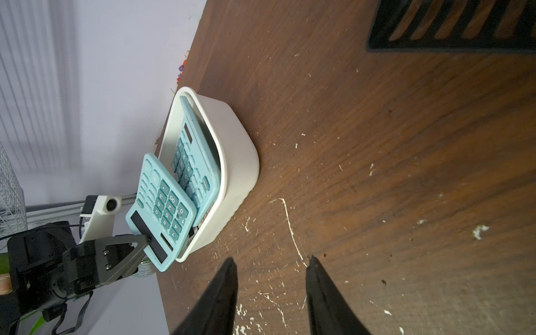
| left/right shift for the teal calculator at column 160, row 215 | left by 0.16 metres |
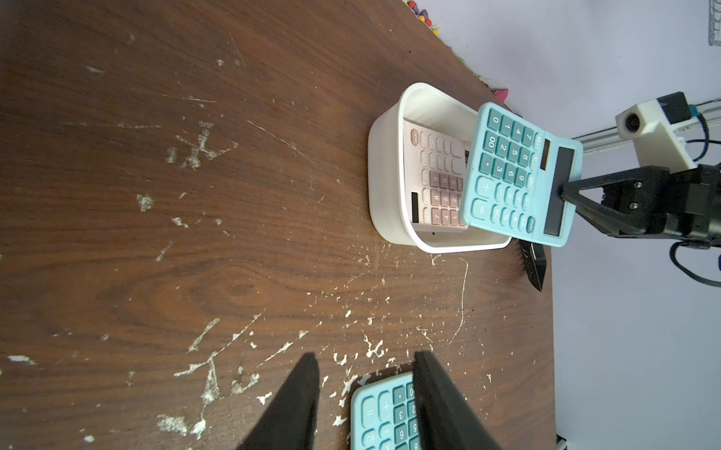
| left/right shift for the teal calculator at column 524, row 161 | right by 0.17 metres |
